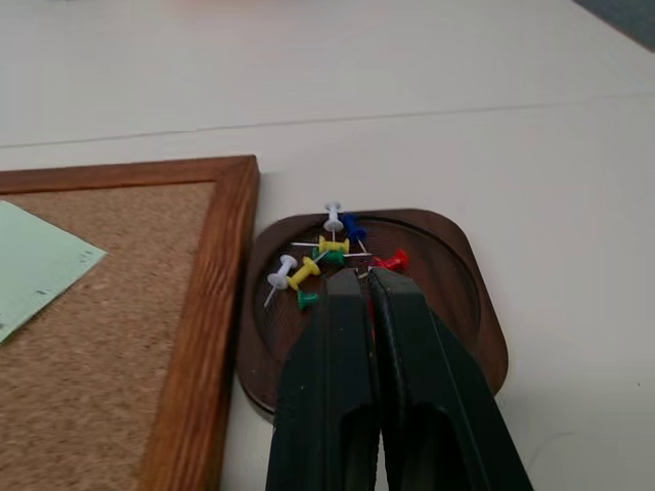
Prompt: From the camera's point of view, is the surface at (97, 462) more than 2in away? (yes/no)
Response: yes

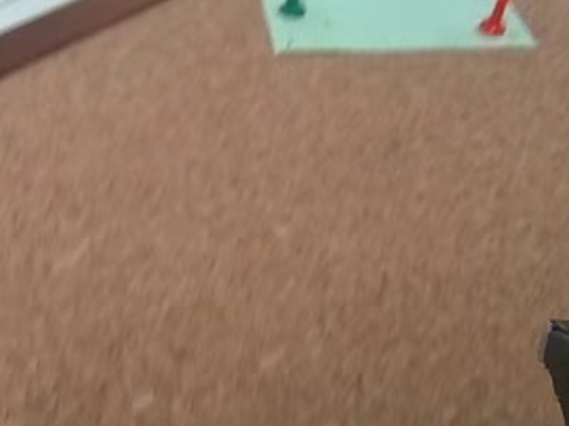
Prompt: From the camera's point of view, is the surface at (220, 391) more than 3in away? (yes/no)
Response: yes

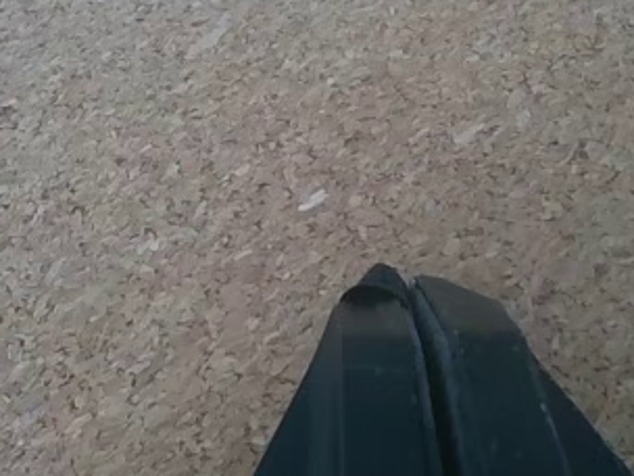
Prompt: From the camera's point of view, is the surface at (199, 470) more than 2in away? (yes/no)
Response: yes

